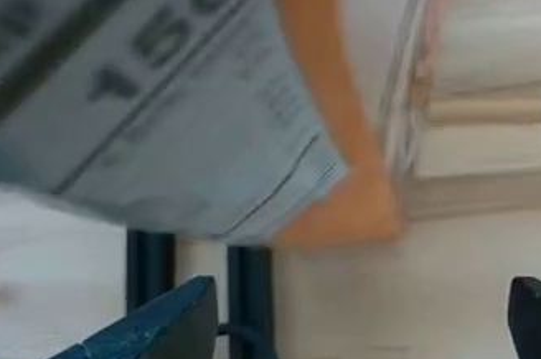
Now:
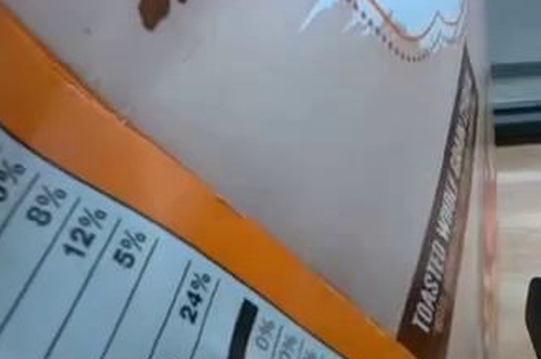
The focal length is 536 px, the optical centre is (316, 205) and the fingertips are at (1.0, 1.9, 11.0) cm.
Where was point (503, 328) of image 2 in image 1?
[442, 64]
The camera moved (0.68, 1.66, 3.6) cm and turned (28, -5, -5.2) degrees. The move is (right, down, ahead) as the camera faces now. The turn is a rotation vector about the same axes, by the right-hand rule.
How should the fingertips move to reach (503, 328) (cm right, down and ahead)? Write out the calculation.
Same point in image 1: (442, 64)
Lens distortion: small, but the shift is too small to rely on once the turn is undone
Depth by eye ~ 25.6 cm
Right of the camera = (x - centre x) * depth / focal length = (503 - 316) * 25.6 / 536 = 8.9 cm
Down from the camera = (y - centre y) * depth / focal length = (328 - 205) * 25.6 / 536 = 5.9 cm
From the fingertips = (right, down, depth) - fingertips = (8.9, 5.9, 25.6) - (1.0, 1.9, 11.0) = (7.9, 4.0, 14.6) cm
If I closed now, would that point be between the fingertips? no
